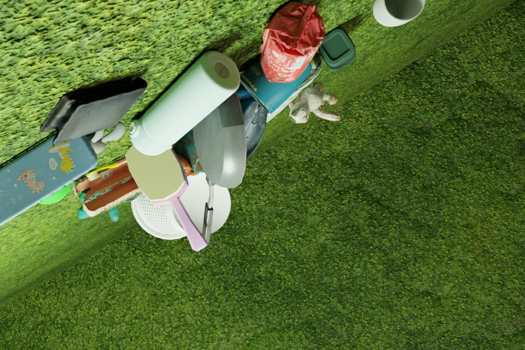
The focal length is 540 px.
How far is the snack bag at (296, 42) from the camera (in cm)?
78.1
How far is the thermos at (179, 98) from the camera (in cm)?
78.4
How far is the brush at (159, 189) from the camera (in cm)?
98.1
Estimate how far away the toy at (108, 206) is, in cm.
111.9
